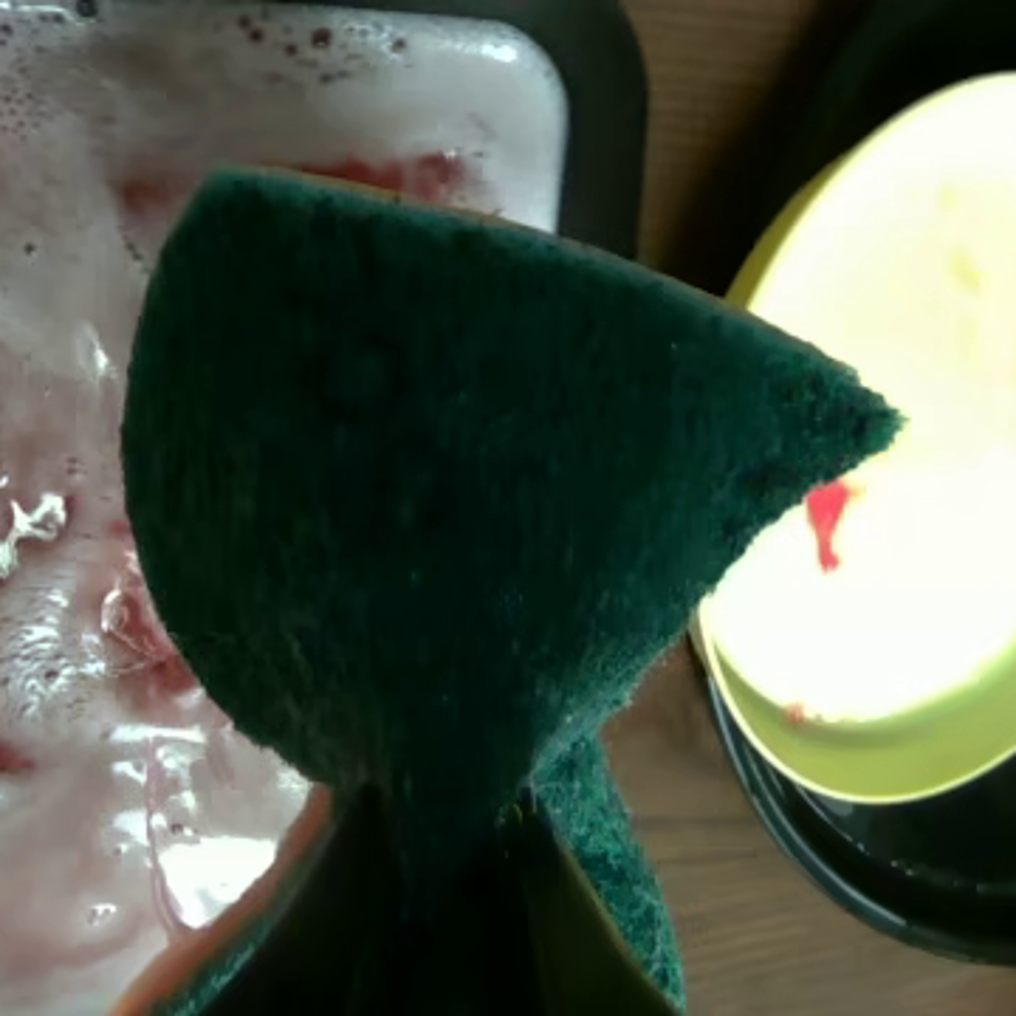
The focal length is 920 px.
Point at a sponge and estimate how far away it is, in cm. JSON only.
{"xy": [472, 441], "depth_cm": 8.4}
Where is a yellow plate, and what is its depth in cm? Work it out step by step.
Position in the image: (986, 263)
Endpoints: (921, 793), (996, 78)
Span in pixels = sqrt((996 - 921)**2 + (793 - 78)**2) = 719 px
Physical span ~ 18.6 cm
Depth = focal length * physical span / span in pixels = 920 * 18.6 / 719 = 23.8 cm
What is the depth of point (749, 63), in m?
0.217
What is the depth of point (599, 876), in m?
0.102
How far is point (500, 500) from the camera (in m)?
0.084
